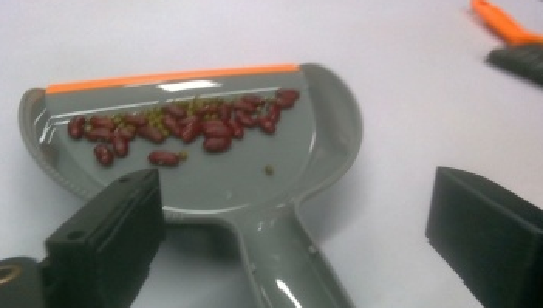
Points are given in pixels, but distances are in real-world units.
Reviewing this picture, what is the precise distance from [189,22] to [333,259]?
0.248 m

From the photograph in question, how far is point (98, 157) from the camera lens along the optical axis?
0.556 ft

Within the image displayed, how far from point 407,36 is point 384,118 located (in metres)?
0.155

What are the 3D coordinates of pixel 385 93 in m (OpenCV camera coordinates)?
(0.089, -0.047, 0.265)

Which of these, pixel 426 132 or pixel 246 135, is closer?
pixel 246 135

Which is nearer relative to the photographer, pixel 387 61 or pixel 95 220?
pixel 95 220

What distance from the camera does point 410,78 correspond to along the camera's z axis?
0.943ft

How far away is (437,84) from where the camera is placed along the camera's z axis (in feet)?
0.940

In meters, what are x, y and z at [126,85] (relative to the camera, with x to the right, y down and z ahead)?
(-0.088, -0.041, 0.201)

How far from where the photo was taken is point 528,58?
32.6cm

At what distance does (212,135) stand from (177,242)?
2.53 inches

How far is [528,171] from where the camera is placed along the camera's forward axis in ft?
0.726

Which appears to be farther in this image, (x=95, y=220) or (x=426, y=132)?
(x=426, y=132)

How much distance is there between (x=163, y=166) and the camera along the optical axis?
0.175m

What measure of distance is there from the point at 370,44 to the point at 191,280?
27.5 centimetres

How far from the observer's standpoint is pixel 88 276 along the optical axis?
60 mm

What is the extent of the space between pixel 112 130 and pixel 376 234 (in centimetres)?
15.0

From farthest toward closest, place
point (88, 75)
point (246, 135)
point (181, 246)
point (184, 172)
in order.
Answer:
point (88, 75) > point (246, 135) > point (184, 172) > point (181, 246)

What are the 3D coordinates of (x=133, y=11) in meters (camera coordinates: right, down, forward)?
(-0.126, -0.130, 0.307)

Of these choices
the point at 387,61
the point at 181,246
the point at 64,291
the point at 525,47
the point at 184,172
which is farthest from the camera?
the point at 525,47

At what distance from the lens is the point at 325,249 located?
158 millimetres

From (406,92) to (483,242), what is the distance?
0.709 ft

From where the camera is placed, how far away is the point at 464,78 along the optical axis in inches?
11.83
